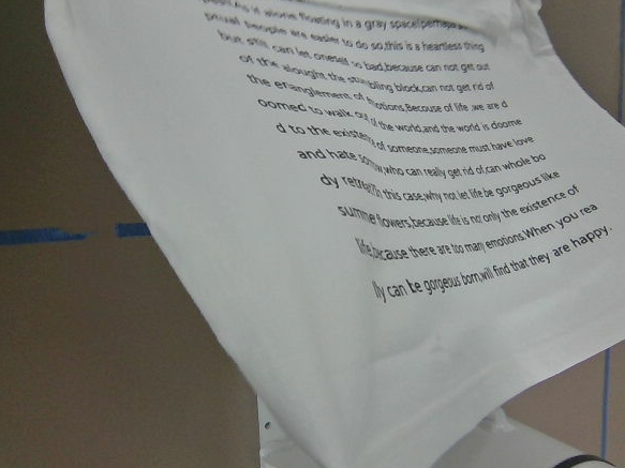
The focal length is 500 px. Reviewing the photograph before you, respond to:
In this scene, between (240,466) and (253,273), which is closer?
(253,273)

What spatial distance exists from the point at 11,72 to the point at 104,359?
0.219 metres

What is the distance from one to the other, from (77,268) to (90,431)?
12.9 centimetres

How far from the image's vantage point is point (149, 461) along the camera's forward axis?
1.337 feet

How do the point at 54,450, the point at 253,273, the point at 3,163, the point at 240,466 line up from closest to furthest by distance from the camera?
1. the point at 253,273
2. the point at 3,163
3. the point at 54,450
4. the point at 240,466

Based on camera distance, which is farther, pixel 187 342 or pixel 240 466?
pixel 240 466

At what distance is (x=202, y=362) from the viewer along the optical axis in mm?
421

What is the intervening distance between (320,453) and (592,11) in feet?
2.072

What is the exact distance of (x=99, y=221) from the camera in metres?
0.377

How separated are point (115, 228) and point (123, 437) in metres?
0.168

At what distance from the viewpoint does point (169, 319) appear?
40.6 centimetres

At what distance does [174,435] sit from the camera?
1.363 ft

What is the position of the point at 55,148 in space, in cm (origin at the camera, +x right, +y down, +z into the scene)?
(-18.6, -6.2, 35.9)

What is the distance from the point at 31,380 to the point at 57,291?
68 mm

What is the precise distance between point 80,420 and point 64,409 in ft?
0.050

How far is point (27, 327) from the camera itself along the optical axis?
0.358 meters

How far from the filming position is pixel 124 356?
0.392 metres

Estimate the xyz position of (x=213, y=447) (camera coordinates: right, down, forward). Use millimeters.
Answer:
(-86, 186, 433)

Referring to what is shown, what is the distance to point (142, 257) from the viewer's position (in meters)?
0.393

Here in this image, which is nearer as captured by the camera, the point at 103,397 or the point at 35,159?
the point at 35,159

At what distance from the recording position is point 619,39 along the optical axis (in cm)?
62.5

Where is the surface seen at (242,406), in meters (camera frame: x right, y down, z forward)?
(-0.062, 0.153, 0.441)

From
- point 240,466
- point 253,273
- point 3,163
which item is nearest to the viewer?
point 253,273
